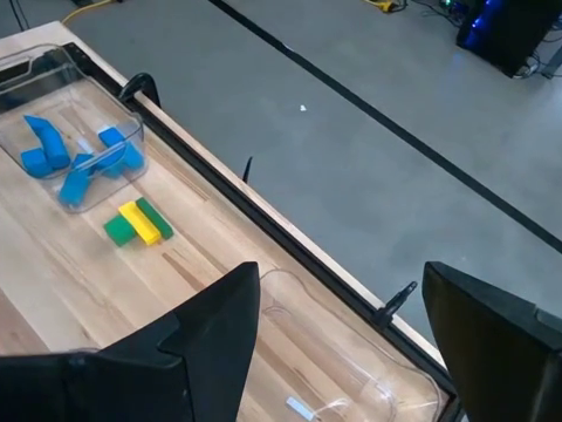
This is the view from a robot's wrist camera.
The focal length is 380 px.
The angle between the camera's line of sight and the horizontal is 58 deg.
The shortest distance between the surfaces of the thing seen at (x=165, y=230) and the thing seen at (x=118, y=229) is 3 centimeters.
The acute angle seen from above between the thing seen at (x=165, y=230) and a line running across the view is 48 deg.
